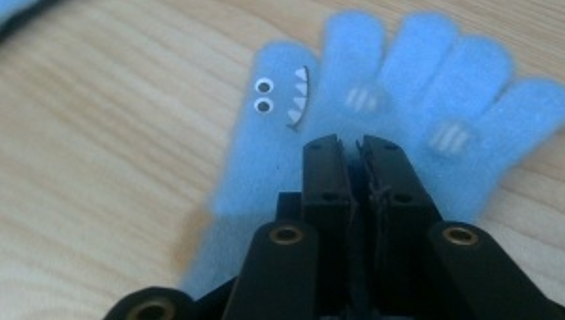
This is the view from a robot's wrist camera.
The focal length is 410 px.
Query: Report the depth value at the blue glove at (400, 106). Report lengths in centimetres. Leave out the unit.
Result: 11.1
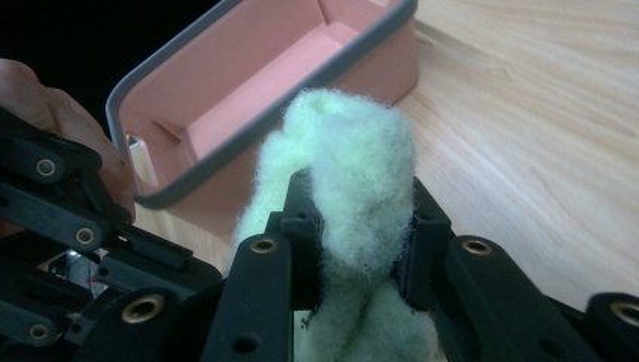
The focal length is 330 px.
Query: Report the depth value at the wooden bench at (529, 136). Report lengths in centimetres. Leave out the unit.
Result: 23.6
